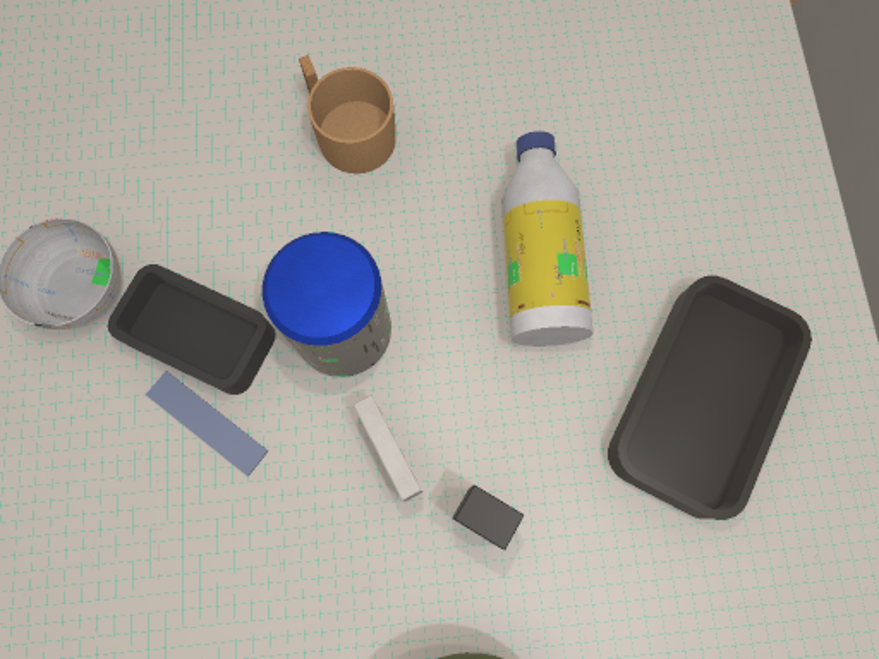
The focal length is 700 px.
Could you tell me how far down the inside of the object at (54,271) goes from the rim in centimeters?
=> 3.6
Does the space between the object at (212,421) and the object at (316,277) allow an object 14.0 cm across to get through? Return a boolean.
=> false
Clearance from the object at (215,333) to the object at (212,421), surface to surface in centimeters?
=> 0.4
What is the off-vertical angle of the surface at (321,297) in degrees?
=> 90
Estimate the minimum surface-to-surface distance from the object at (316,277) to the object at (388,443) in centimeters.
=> 2.7
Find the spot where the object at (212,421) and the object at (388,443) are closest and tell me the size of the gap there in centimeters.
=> 7.2
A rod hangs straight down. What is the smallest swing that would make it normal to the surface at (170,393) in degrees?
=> 0
